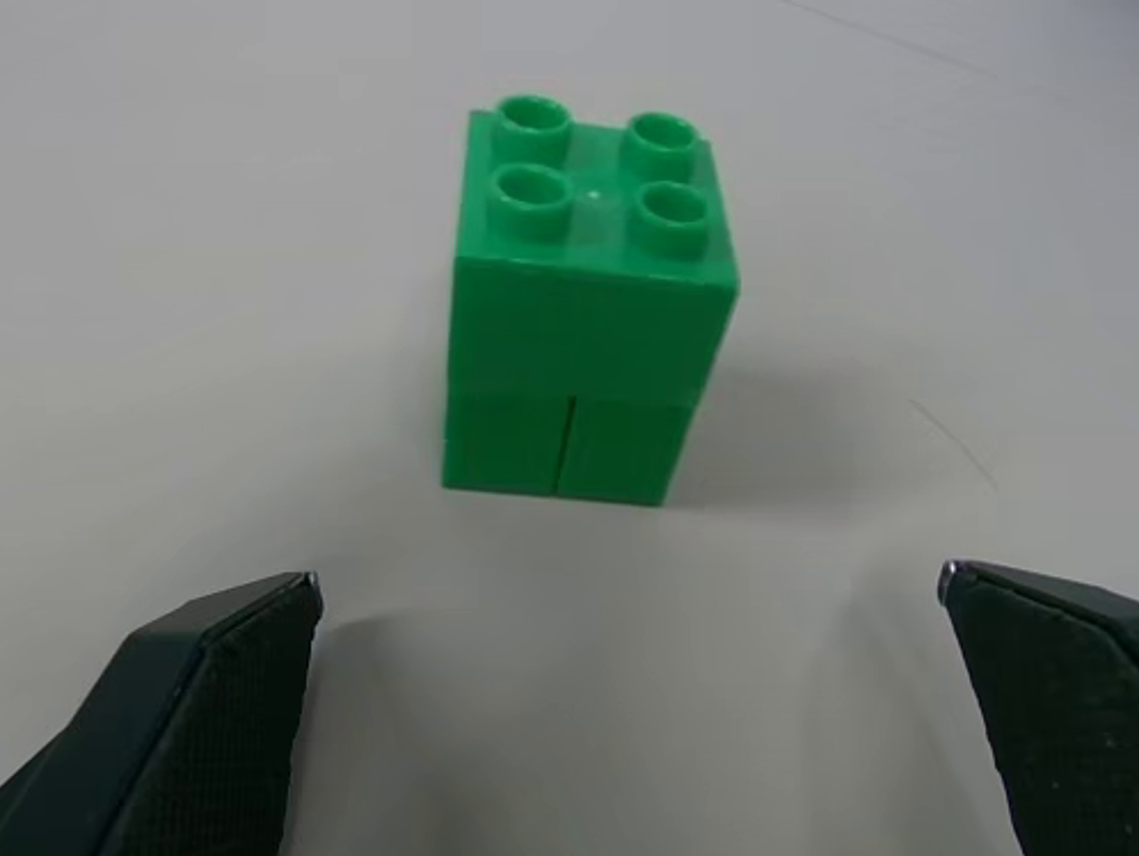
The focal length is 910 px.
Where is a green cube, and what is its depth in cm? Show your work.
Location: (588, 321)
Edges: (458, 241), (732, 259)
Size in pixels = sqrt((732 - 458)**2 + (259 - 241)**2) = 275 px
True size ~ 3.0 cm
Distance = focal length * true size / size in pixels = 910 * 3.0 / 275 = 9.9 cm
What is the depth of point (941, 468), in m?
0.14
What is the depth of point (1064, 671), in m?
0.08
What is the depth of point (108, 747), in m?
0.06
